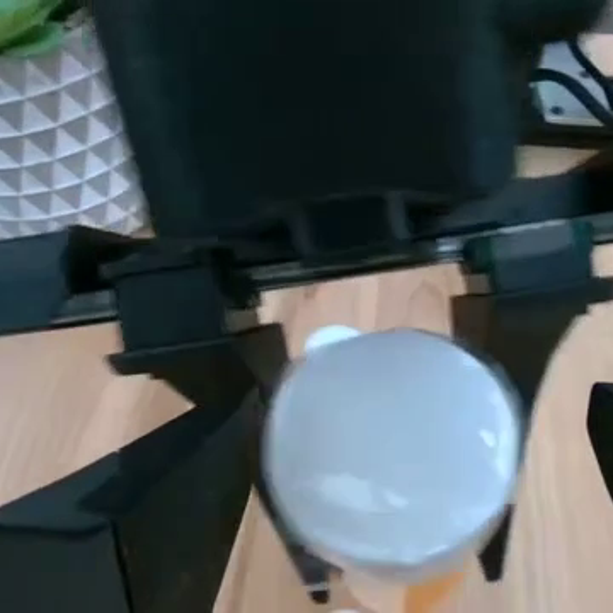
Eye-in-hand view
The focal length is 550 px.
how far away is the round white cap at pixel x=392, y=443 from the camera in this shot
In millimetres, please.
95 millimetres
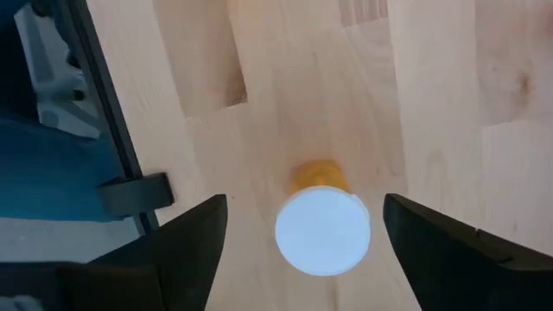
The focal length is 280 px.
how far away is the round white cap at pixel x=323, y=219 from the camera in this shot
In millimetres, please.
132 millimetres
